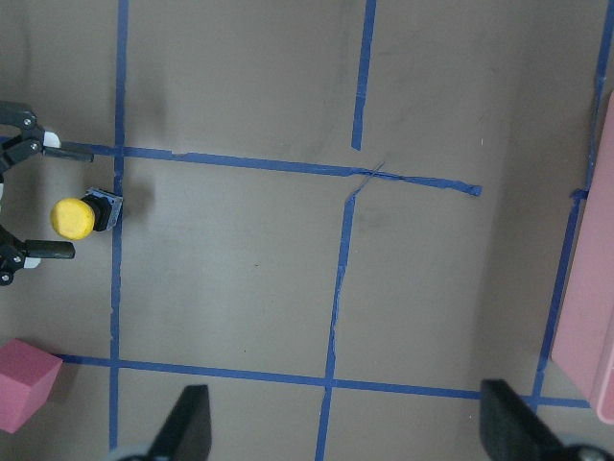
Which way is the yellow cap from the fingertips, left or right, and how far? Answer in inches. Left: 8.8 inches
Distance the end effector must still advance to draw level with the yellow cap? Answer in inches. 9.3 inches
